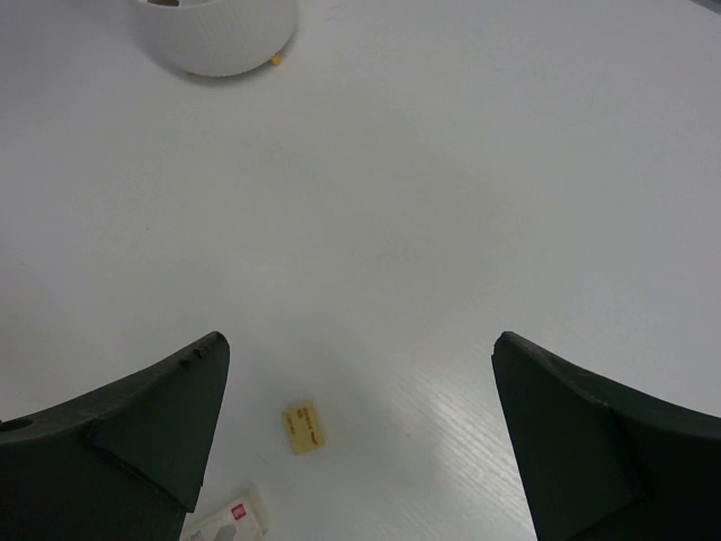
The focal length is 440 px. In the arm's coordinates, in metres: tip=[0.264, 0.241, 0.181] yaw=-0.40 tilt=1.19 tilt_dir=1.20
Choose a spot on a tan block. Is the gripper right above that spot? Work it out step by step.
Tan block: pixel (302, 427)
Spot straight below the gripper: (382, 394)
Gap right in the image ≈ -0.057 m
Gap up in the image ≈ -0.023 m
Image right, in the arm's axes = (cos(yaw), sin(yaw)) = (cos(-0.40), sin(-0.40)) = (0.921, -0.389)
Image up, in the arm's axes = (-sin(yaw), cos(yaw)) = (0.389, 0.921)
Move = gap right × image right + gap up × image up = -0.057 × (0.921, -0.389) + (-0.023) × (0.389, 0.921) = (-0.061, 0.001) m
Goal = tip + move = (0.264, 0.241) + (-0.061, 0.001) = (0.203, 0.242) m
Length of the move = √((-0.061)² + 0.001²) = 0.061 m
Lined up (within 0.02 m)? 0.061 ≥ 0.02, so no
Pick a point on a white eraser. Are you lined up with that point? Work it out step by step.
White eraser: pixel (231, 522)
Spot straight below the gripper: (382, 394)
Gap right in the image ≈ -0.103 m
Gap up in the image ≈ -0.084 m
Image right, in the arm's axes = (cos(yaw), sin(yaw)) = (cos(-0.40), sin(-0.40)) = (0.921, -0.389)
Image up, in the arm's axes = (-sin(yaw), cos(yaw)) = (0.389, 0.921)
Move = gap right × image right + gap up × image up = -0.103 × (0.921, -0.389) + (-0.084) × (0.389, 0.921) = (-0.128, -0.037) m
Goal = tip + move = (0.264, 0.241) + (-0.128, -0.037) = (0.136, 0.204) m
Length of the move = √((-0.128)² + (-0.037)²) = 0.133 m
Lined up (within 0.02 m)? 0.133 ≥ 0.02, so no
